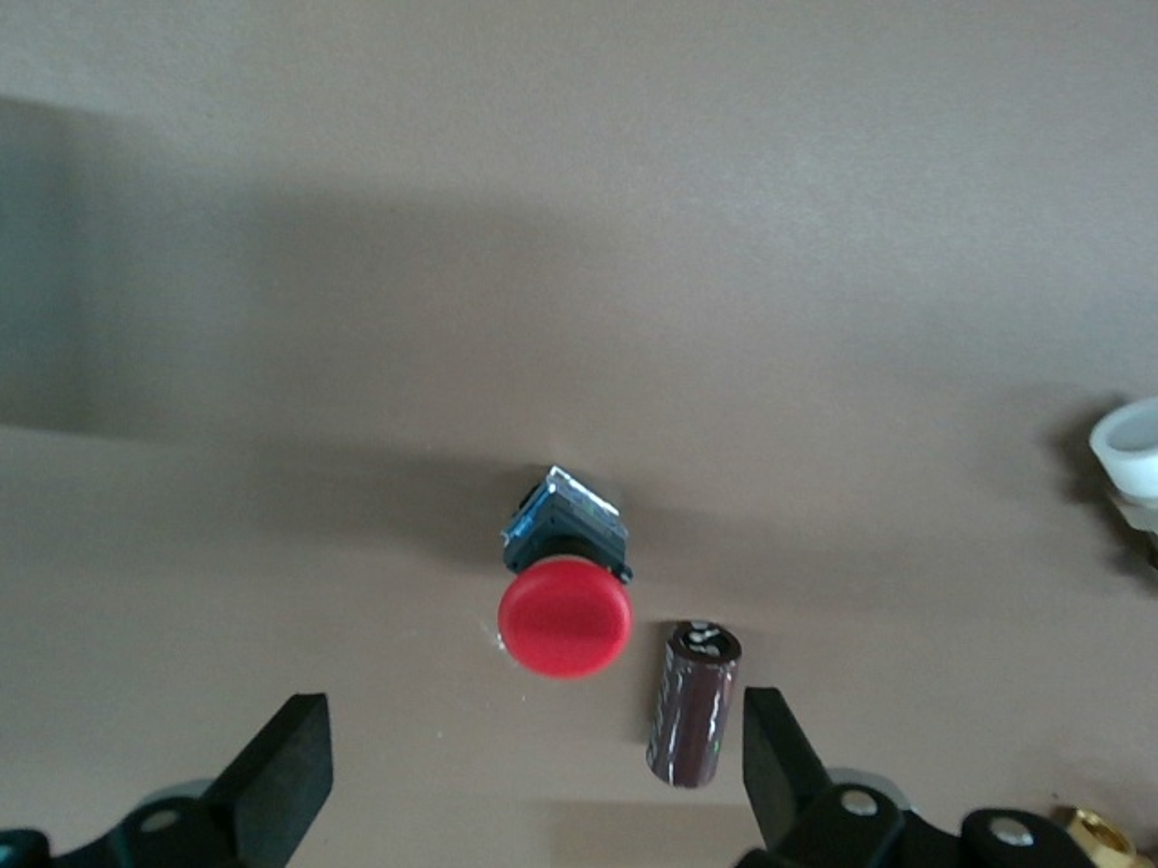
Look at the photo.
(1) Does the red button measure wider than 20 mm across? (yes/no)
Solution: Yes.
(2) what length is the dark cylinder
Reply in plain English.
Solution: Looks like 65 mm.
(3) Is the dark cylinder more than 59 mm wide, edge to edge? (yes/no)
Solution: No.
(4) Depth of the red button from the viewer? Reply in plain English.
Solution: About 195 mm from the camera.
